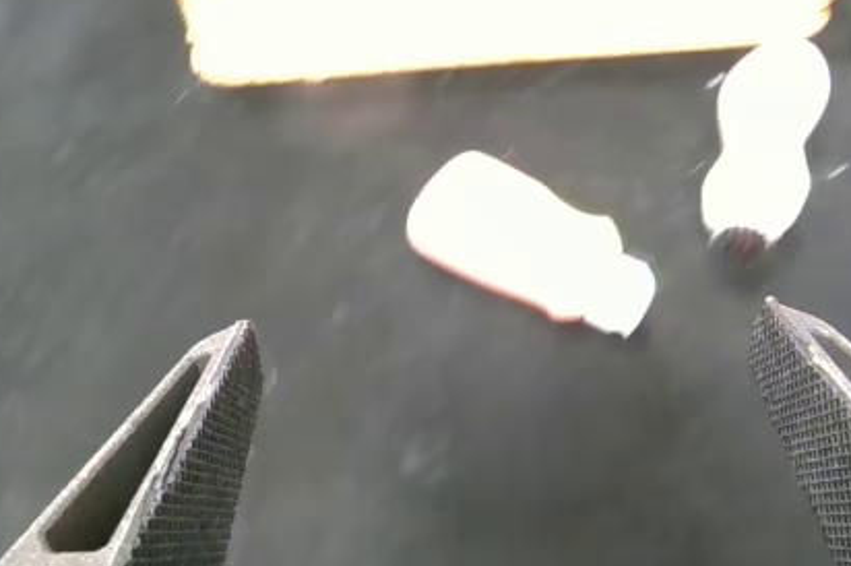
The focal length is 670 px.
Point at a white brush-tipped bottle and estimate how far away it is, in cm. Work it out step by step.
Pixel: (775, 91)
Edge pixels: (721, 137), (804, 154)
Apparent size = sqrt((804 - 721)^2 + (154 - 137)^2) = 85 px
Real size ≈ 4.4 cm
Distance from the camera = focal length * real size / apparent size = 670 * 4.4 / 85 = 34.7 cm
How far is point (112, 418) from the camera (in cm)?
28.7
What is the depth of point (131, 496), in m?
0.084
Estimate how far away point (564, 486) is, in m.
0.270
